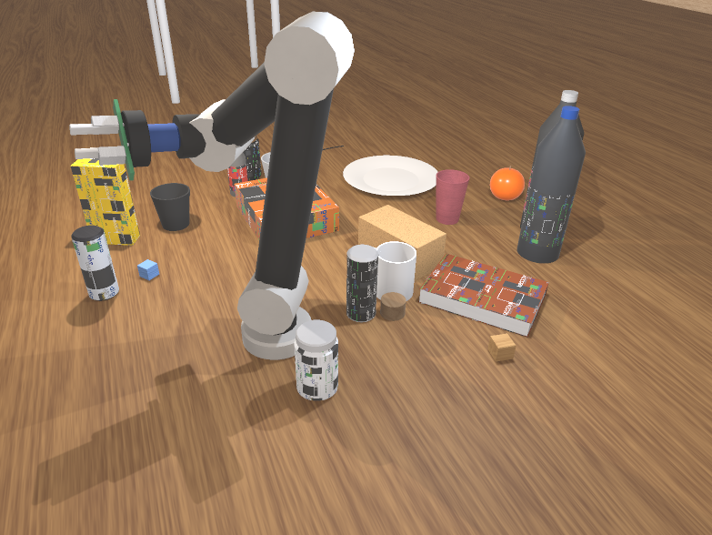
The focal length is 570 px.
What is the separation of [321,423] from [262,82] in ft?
1.560

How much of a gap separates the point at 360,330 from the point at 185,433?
0.335 meters

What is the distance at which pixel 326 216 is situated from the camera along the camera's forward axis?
123.6 centimetres

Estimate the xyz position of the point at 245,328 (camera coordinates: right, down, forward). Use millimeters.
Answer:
(-182, 101, 930)

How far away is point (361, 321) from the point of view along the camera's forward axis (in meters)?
0.998

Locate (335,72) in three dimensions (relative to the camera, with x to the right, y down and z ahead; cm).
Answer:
(-2.4, -22.5, 65.5)

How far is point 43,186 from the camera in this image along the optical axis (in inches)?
56.45

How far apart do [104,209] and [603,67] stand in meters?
2.252

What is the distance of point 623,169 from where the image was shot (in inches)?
62.45

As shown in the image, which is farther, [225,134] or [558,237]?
[558,237]

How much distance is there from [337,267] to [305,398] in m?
0.362

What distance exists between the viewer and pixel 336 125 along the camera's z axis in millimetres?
1845

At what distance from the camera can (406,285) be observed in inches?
40.83

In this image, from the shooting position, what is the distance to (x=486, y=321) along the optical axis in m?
1.005

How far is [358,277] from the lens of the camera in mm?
946

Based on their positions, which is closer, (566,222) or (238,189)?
(566,222)

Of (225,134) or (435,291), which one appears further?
(435,291)
